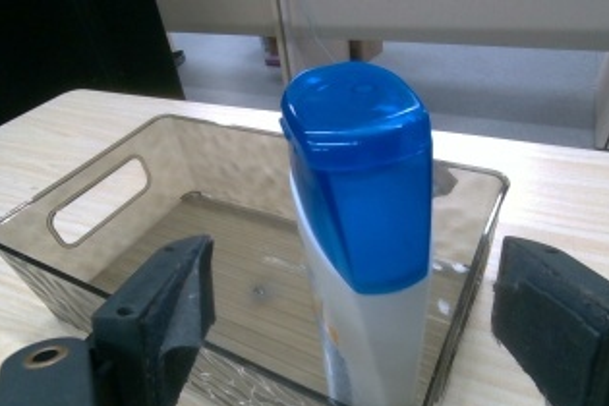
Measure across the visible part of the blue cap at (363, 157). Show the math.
Real size ≈ 6.1 cm
Edges: (342, 64), (393, 290)
Size in pixels = √((393 − 342)² + (290 − 64)²) = 232 px
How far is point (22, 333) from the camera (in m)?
0.282
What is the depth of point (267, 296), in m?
0.280
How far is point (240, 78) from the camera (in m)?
2.183
